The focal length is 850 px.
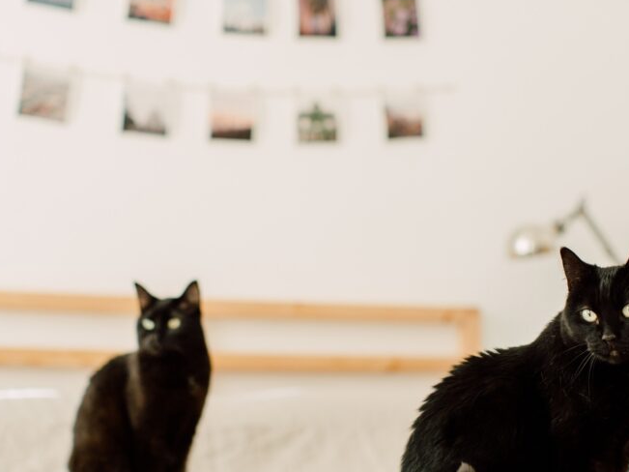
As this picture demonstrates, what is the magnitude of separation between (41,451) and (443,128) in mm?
1744

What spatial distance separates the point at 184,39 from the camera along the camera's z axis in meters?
3.04

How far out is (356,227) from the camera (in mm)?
3019

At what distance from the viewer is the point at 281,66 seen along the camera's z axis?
10.1ft

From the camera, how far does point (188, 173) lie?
2966 millimetres

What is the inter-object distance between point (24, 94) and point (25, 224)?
431 mm

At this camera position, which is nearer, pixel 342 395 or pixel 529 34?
pixel 342 395

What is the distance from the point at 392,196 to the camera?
3054 millimetres

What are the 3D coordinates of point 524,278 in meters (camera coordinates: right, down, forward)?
(0.75, 0.15, 3.04)

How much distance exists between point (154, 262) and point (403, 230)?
87cm

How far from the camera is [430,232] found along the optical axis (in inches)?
120

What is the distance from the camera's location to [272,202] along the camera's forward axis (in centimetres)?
300

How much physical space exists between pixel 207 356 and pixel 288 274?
3.29 feet

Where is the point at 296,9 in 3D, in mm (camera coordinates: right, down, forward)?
(-65, -815, 3112)

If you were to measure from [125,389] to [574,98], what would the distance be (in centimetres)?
202

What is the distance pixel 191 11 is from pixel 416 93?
33.5 inches

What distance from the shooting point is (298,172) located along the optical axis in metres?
3.03

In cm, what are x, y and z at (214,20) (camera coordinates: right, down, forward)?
(-35, -76, 307)

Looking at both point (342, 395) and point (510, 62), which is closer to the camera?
point (342, 395)

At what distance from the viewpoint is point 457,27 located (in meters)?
3.16

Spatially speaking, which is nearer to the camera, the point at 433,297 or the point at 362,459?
the point at 362,459
